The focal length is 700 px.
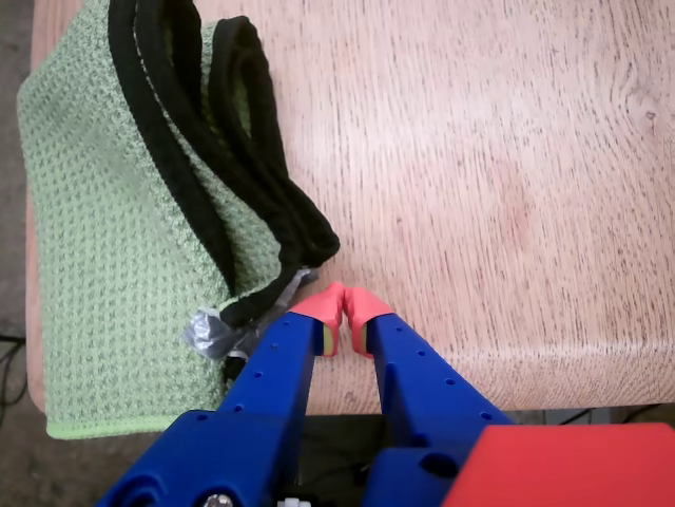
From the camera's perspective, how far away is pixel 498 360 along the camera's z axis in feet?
0.723

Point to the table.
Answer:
[496, 158]

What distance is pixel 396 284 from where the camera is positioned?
22.8 cm

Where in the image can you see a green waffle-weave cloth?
[107, 243]
